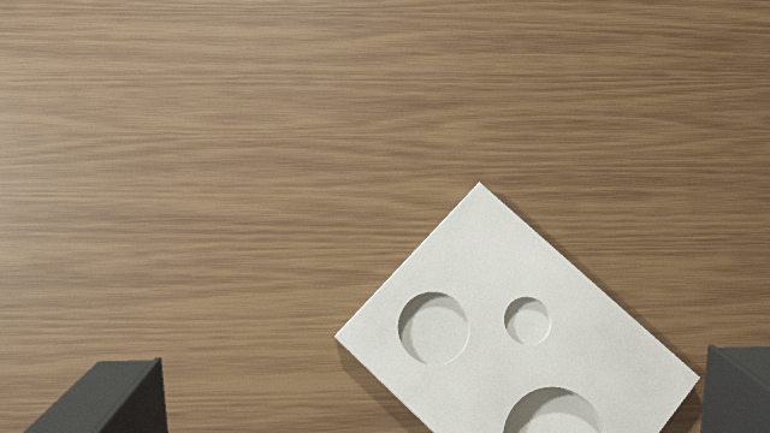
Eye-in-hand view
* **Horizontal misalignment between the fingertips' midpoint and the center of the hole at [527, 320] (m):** 0.070 m
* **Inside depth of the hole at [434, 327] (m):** 0.004 m
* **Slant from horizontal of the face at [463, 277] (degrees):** 0°
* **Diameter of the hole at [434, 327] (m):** 0.032 m
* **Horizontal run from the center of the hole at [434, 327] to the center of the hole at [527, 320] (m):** 0.042 m
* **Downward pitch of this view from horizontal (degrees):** 75°
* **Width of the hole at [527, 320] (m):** 0.022 m
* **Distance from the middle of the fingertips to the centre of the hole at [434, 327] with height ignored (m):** 0.032 m
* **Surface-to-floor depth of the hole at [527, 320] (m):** 0.004 m
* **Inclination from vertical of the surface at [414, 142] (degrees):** 90°
